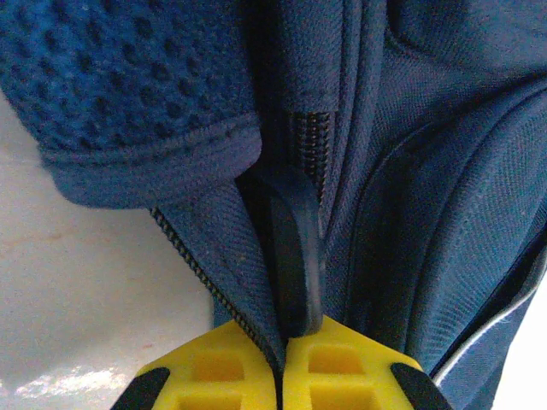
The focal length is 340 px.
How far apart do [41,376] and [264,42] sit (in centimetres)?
8.8

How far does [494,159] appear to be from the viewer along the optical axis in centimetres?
9.6

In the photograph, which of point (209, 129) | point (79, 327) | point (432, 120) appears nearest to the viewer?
point (209, 129)

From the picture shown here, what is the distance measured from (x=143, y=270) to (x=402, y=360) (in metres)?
0.065

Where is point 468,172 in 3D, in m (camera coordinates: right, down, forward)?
(0.056, -0.009, 0.096)

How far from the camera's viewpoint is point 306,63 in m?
0.066

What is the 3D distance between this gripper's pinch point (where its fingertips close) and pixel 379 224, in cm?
4.9

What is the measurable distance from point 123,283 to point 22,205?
0.030 m

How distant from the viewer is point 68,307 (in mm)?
76

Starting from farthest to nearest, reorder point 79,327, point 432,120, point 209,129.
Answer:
point 432,120, point 79,327, point 209,129

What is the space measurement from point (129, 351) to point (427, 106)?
113 millimetres

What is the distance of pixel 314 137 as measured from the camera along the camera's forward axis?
0.231 feet

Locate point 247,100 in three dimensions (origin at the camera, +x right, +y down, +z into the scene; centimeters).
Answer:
(-0.5, -1.9, 6.1)

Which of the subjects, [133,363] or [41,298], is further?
[133,363]

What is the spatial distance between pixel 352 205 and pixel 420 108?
37mm

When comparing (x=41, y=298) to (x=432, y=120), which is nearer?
(x=41, y=298)

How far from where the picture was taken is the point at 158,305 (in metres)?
0.094

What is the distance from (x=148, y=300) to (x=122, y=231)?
0.022 meters

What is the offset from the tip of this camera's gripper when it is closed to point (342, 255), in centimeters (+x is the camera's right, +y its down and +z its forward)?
(2.1, -1.8, 2.0)

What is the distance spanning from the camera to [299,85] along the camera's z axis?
66mm

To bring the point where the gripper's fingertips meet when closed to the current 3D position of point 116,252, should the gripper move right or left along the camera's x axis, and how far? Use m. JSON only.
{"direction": "left", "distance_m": 0.040}

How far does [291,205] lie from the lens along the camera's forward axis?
6.4 centimetres

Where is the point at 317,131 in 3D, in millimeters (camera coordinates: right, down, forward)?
(9, -15, 70)

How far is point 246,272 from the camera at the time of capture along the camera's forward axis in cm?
6.4

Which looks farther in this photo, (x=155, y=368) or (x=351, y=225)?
(x=351, y=225)

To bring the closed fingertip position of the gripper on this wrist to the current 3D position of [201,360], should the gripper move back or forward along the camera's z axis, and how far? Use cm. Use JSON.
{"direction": "back", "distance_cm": 2.6}

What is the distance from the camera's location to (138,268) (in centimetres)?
8.7
